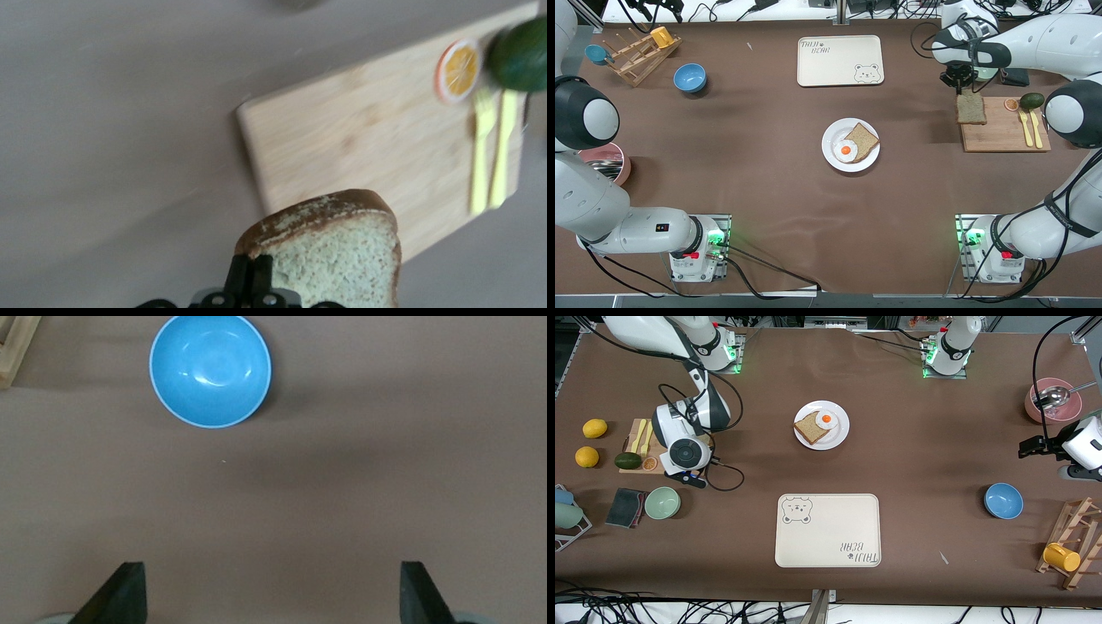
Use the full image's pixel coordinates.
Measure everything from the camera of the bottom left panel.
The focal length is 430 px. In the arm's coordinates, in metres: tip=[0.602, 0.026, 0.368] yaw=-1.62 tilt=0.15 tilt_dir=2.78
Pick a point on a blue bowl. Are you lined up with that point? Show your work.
Blue bowl: pixel (209, 367)
Where the gripper would land: (307, 387)
Error right in the image ~ -0.115 m
Error up in the image ~ 0.029 m
Image right, in the arm's axes = (cos(yaw), sin(yaw)) = (cos(-1.62), sin(-1.62)) = (-0.049, -0.999)
Image up, in the arm's axes = (-sin(yaw), cos(yaw)) = (0.999, -0.049)
Move = error right * image right + error up * image up = -0.115 * (-0.049, -0.999) + 0.029 * (0.999, -0.049) = (0.035, 0.113) m
New position = tip + move = (0.602, 0.026) + (0.035, 0.113) = (0.637, 0.139) m
Distance to move = sqrt(0.035**2 + 0.113**2) = 0.118 m
Lined up (within 0.02 m)? 0.118 >= 0.02, so no
